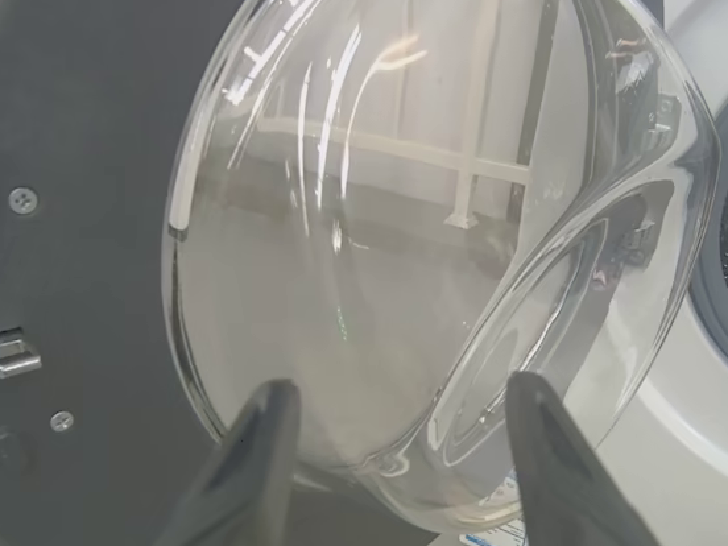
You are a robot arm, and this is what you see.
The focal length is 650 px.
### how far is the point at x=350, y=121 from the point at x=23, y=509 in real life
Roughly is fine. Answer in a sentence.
It's about 17 cm.

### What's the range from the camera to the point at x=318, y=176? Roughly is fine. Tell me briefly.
23 cm or so.

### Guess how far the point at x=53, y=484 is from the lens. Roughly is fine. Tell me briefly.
Around 22 cm.

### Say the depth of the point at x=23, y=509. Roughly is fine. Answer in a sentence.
I'd estimate 22 cm.

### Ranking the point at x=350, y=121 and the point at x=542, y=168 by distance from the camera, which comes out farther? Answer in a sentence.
I'd go with the point at x=542, y=168.

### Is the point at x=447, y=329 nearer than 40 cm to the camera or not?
yes

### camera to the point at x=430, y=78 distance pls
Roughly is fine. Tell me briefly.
Roughly 25 cm from the viewpoint.

